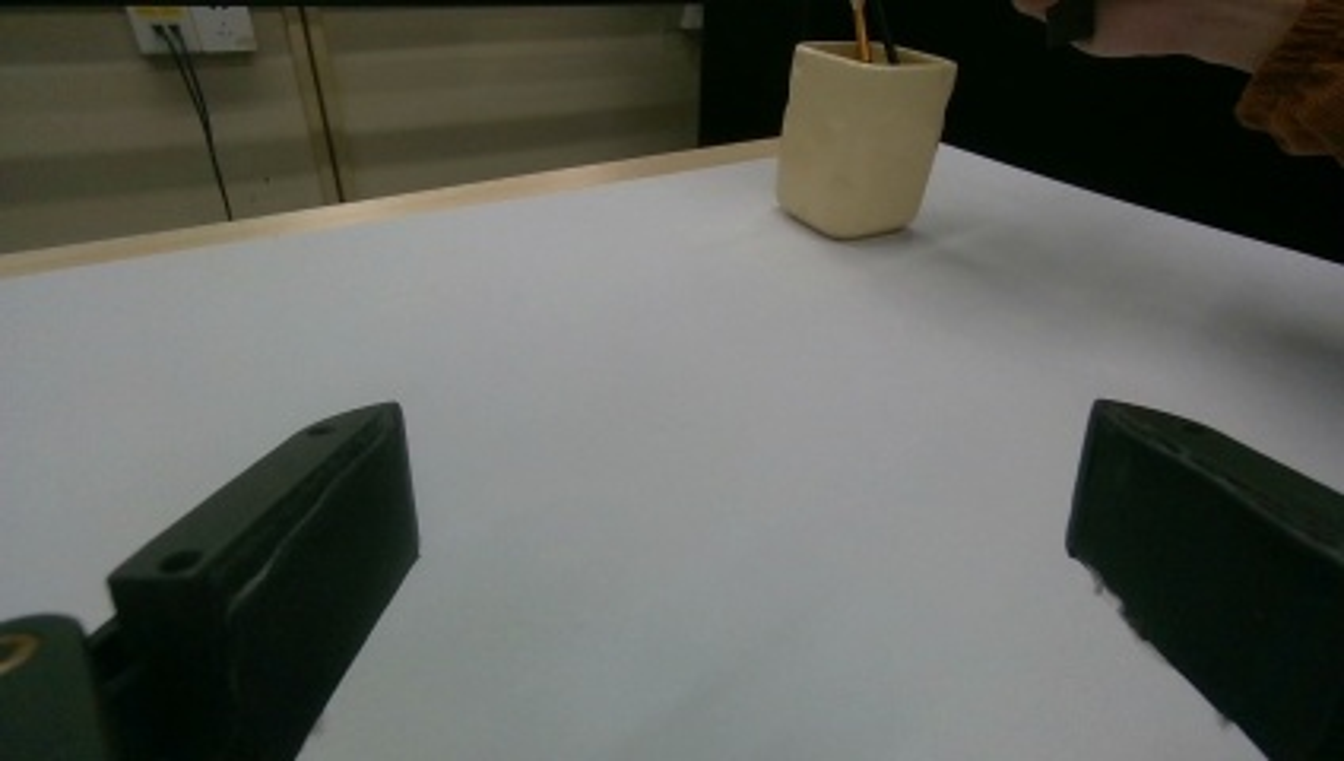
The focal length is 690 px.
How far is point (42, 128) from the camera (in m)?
1.113
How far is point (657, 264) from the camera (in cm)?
41.5
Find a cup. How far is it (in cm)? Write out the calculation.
Position in the image: (866, 109)
Edges: (785, 129), (932, 153)
Span in the image = sqrt((932 - 785)**2 + (153 - 129)**2) = 149 px
Actual span ~ 9.6 cm
Depth = focal length * actual span / span in the image = 690 * 9.6 / 149 = 44.5 cm
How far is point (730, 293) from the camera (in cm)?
39.0
